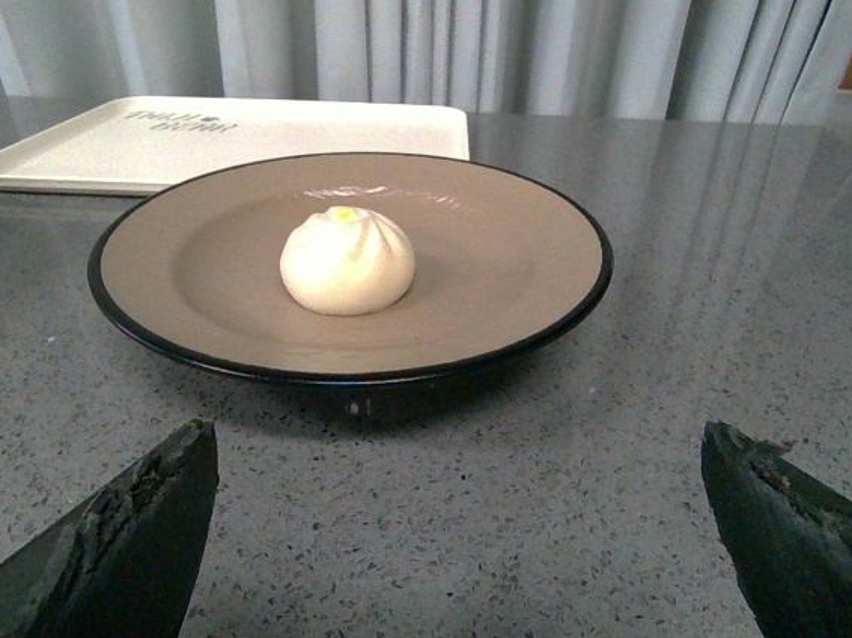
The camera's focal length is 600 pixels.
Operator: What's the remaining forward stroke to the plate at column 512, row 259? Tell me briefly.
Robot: Estimated 18.5 centimetres.
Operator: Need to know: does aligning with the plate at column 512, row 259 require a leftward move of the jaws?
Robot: No
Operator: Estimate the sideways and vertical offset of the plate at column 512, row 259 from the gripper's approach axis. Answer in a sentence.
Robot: It's 4.6 centimetres to the right and 5.5 centimetres down in the gripper's frame.
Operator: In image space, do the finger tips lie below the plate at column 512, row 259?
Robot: Yes.
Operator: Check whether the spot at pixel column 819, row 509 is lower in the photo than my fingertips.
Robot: Yes.
